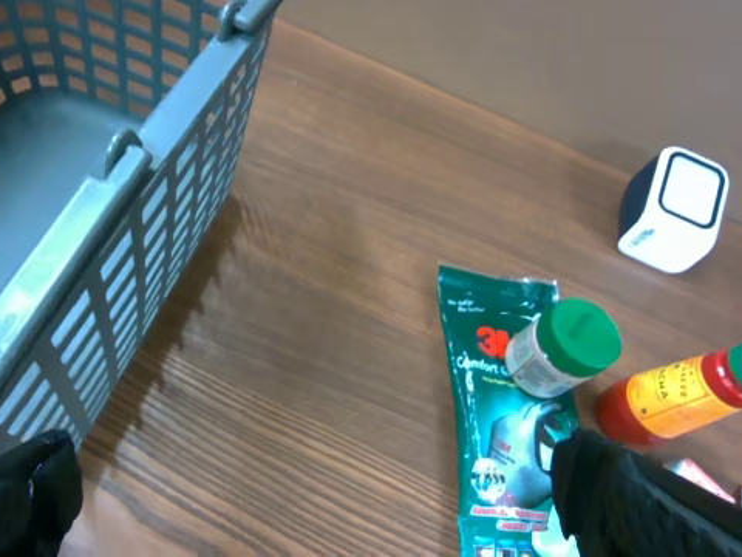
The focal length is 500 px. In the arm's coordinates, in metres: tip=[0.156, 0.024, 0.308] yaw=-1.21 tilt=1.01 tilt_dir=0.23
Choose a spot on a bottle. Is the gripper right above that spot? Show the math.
Bottle: at (680, 395)
Spot straight below the gripper: (224, 548)
Error right in the picture ~ 0.350 m
Error up in the picture ~ 0.111 m
Picture right, in the arm's axes = (cos(yaw), sin(yaw)) = (cos(-1.21), sin(-1.21)) = (0.353, -0.936)
Picture up, in the arm's axes = (-sin(yaw), cos(yaw)) = (0.936, 0.353)
Move = error right * picture right + error up * picture up = 0.350 * (0.353, -0.936) + 0.111 * (0.936, 0.353) = (0.227, -0.288) m
Goal = tip + move = (0.156, 0.024) + (0.227, -0.288) = (0.383, -0.264) m
Length of the move = sqrt(0.227**2 + (-0.288)**2) = 0.367 m
Lined up (within 0.02 m)? 0.367 >= 0.02, so no
